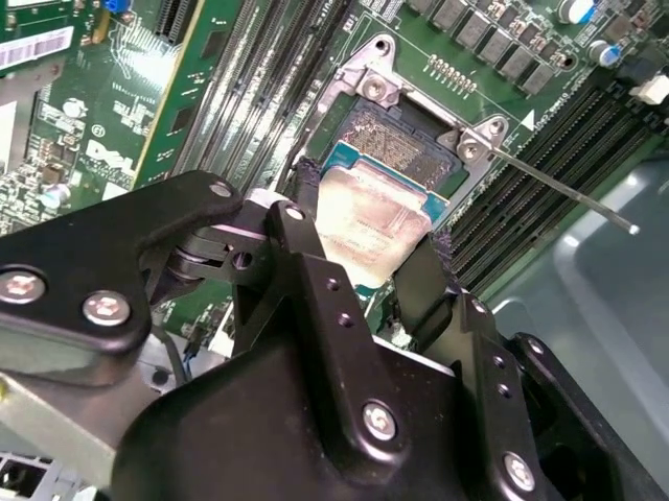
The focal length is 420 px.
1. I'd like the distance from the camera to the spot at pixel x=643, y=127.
The depth is 15.9 centimetres.
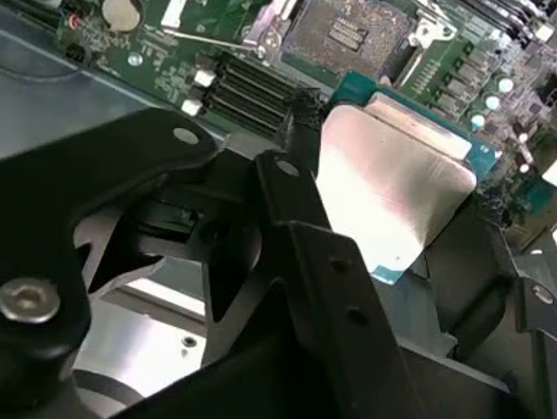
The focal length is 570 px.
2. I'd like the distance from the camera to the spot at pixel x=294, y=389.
The depth is 7.1 centimetres.
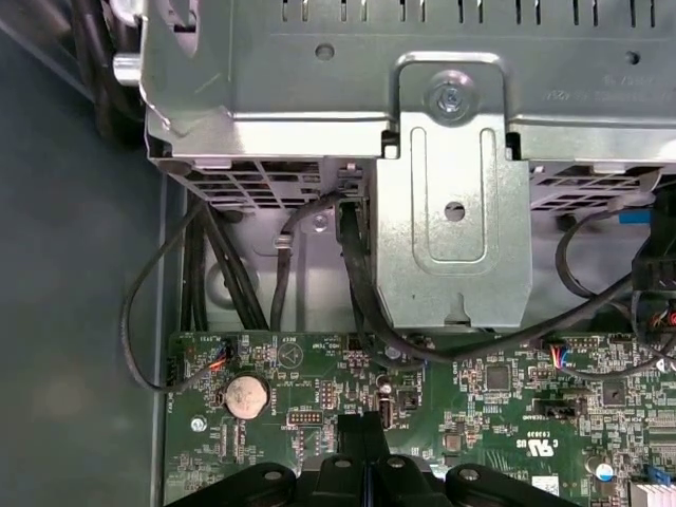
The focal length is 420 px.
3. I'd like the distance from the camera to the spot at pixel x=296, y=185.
The depth is 17.1 centimetres.
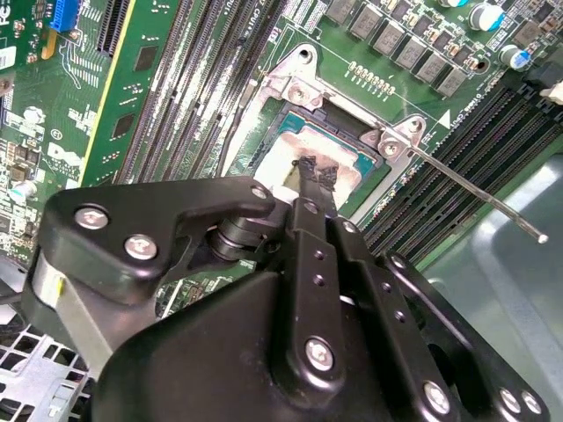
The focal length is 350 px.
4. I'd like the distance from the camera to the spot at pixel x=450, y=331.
The depth is 9.8 centimetres.
